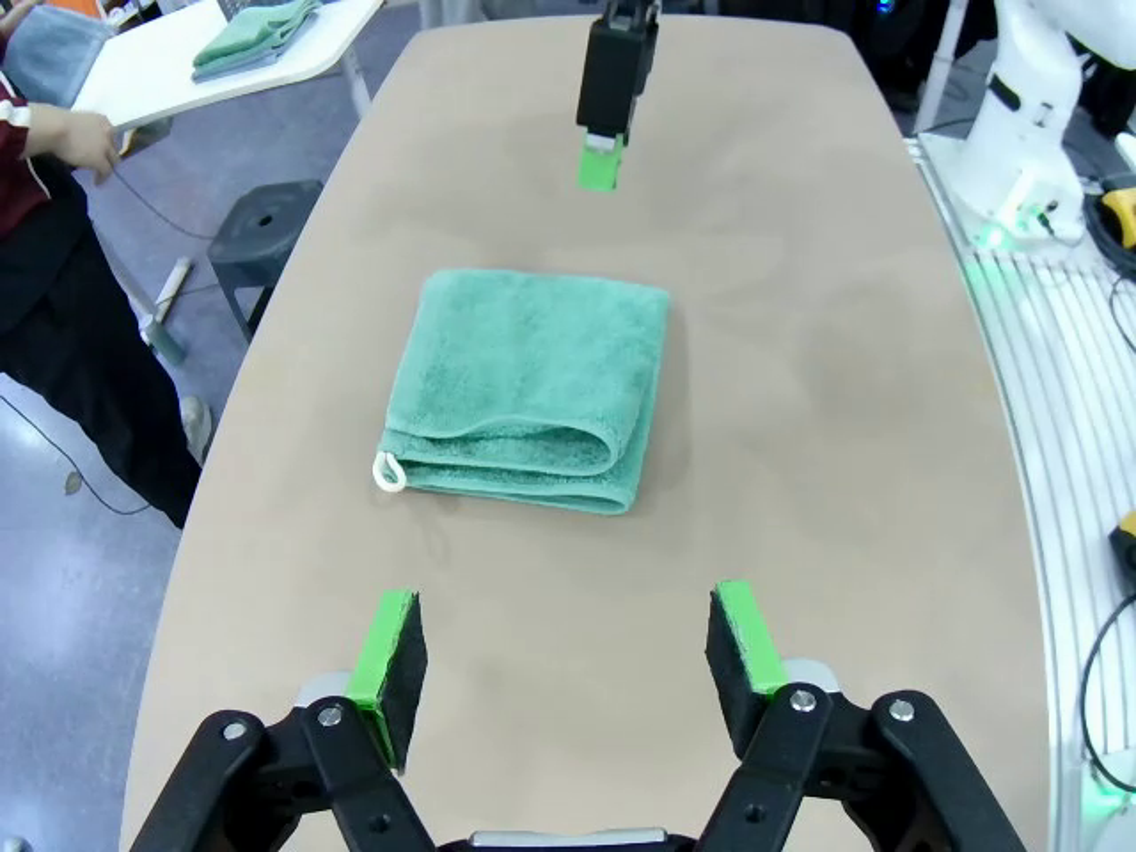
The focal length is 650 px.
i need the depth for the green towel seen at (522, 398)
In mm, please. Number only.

429

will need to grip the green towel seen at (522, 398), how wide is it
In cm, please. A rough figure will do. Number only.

18

